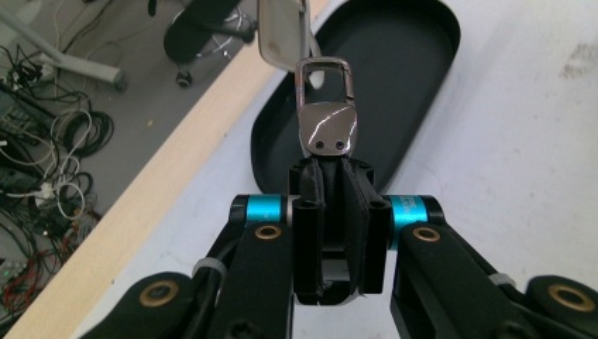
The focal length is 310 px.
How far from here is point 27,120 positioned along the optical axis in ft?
4.049

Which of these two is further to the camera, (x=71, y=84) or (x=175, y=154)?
(x=71, y=84)

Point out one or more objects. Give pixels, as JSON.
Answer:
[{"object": "metal clip", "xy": [325, 116]}]

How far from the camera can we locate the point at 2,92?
1.148m

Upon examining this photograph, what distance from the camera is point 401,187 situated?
300 mm

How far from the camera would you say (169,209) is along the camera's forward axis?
34.0cm

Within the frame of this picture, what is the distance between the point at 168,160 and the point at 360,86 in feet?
0.829

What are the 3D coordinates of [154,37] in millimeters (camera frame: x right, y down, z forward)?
(-682, -622, 1433)

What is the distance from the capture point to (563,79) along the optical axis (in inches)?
12.16

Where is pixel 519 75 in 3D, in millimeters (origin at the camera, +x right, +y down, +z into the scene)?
(232, -99, 320)

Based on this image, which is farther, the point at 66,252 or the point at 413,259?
the point at 66,252

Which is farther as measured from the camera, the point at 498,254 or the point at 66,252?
the point at 66,252

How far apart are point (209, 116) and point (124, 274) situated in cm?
20.9

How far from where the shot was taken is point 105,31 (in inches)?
60.40

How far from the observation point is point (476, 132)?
1.005 ft

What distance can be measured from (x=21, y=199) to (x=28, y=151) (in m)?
0.212

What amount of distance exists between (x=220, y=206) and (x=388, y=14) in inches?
12.27

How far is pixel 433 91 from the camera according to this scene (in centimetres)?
33.0
